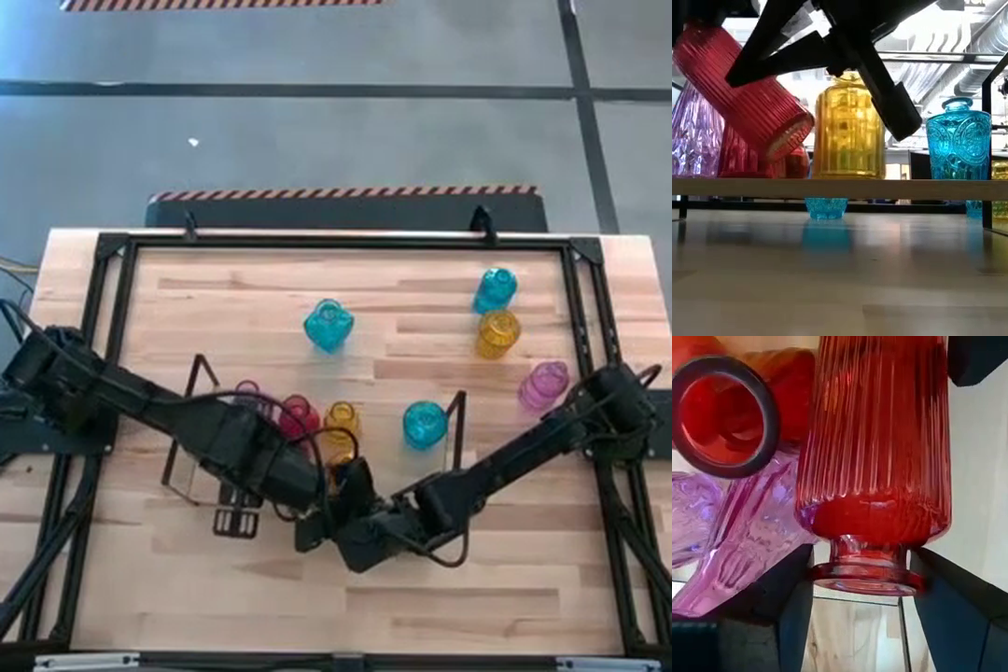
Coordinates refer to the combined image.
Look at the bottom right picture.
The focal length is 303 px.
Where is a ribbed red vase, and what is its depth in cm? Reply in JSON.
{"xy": [876, 439], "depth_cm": 9.1}
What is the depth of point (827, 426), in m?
0.10
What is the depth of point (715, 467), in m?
0.12
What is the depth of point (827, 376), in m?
0.11
